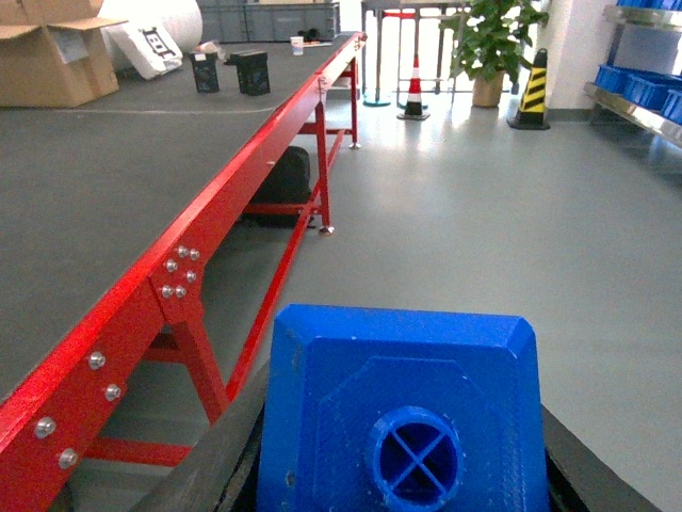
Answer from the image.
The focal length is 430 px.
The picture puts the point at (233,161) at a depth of 98.0 cm.
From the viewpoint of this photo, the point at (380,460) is 6.2 cm away.
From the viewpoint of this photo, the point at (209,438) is 7.0 cm away.
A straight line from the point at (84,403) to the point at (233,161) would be 63.8 cm long.
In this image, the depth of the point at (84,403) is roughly 48.0 cm.
